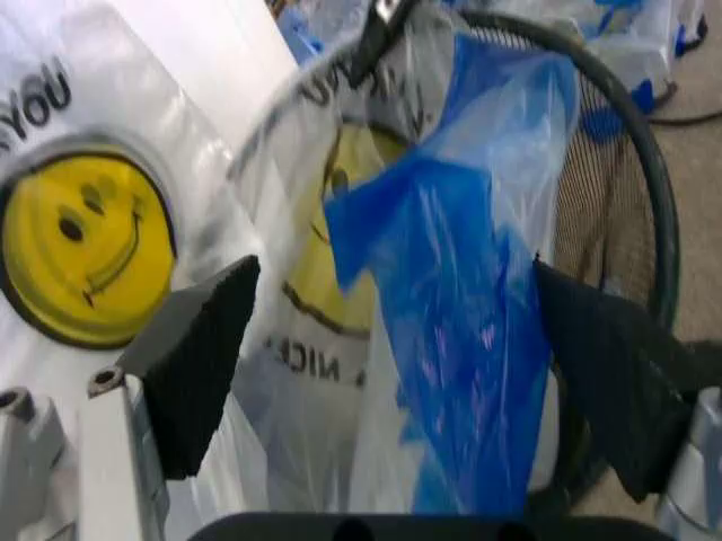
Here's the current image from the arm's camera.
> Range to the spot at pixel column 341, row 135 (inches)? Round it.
Depth: 10 inches.
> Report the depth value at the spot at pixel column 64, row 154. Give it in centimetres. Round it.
28 centimetres.
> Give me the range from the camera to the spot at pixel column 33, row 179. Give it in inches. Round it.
I'd say 10 inches.
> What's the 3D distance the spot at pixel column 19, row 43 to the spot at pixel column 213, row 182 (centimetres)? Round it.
It comes to 17 centimetres.
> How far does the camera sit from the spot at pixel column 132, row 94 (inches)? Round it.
The depth is 14 inches.
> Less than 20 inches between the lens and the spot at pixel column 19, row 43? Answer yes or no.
Yes.
